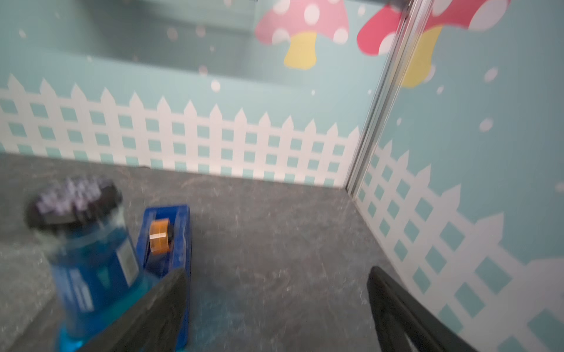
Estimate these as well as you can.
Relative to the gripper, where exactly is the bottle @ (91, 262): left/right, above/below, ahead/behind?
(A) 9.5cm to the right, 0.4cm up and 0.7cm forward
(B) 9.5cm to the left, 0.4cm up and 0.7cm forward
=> (B)
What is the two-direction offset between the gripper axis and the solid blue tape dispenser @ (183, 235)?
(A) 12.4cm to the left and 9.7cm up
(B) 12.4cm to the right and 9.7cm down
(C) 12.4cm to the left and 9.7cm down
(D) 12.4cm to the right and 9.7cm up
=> (C)
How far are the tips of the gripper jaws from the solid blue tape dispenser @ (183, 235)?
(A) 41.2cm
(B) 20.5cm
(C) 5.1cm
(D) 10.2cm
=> (B)
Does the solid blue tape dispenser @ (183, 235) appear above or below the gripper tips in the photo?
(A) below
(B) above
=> (B)
